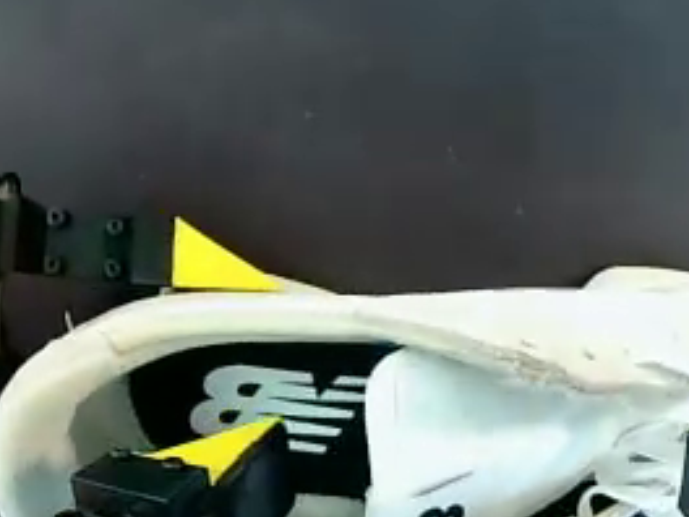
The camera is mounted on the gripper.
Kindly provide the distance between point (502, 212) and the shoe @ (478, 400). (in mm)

About 114 mm

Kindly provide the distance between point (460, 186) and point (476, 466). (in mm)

About 127 mm

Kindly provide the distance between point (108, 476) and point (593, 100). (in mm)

About 218 mm

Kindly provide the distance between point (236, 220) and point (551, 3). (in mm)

About 164 mm

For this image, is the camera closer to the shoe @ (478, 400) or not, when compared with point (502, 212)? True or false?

True

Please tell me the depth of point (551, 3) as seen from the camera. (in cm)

About 21.2 cm

